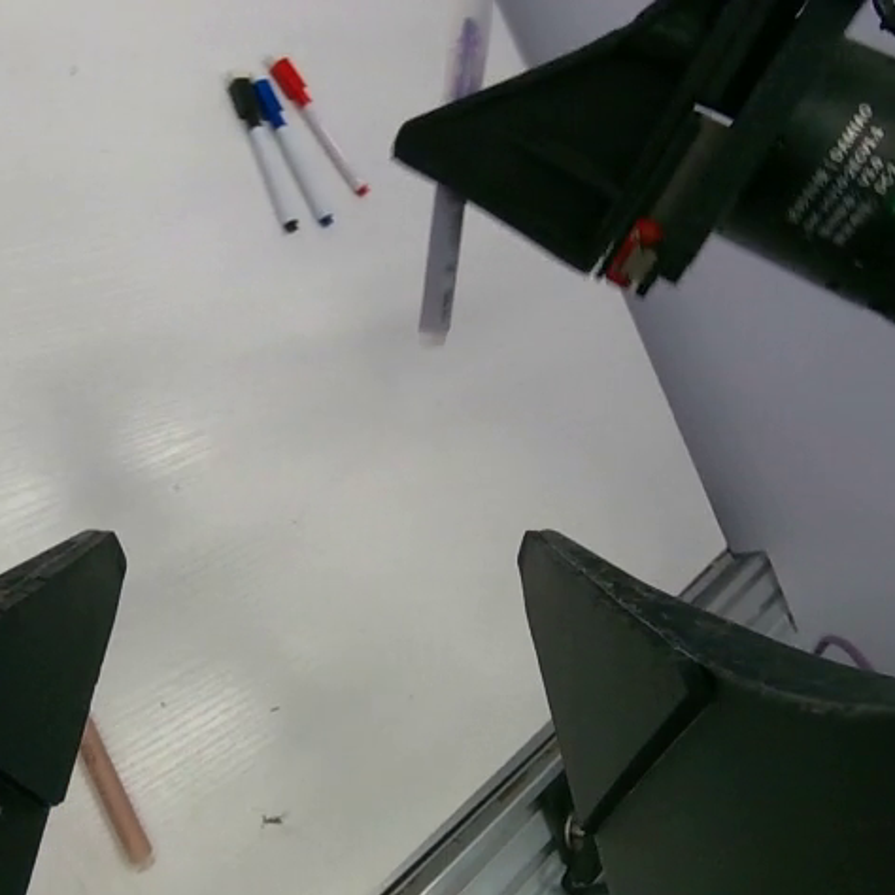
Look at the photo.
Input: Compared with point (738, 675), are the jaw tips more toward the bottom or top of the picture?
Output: The jaw tips are closer to the top edge than point (738, 675).
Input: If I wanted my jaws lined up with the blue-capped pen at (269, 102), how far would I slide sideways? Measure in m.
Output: Roughly 0.045 m to the left.
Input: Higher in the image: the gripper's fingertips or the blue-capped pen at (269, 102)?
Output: In the image, the blue-capped pen at (269, 102) appears higher than the gripper's fingertips.
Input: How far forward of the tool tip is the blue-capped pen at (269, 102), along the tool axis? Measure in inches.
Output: Looks like 16.4 in.
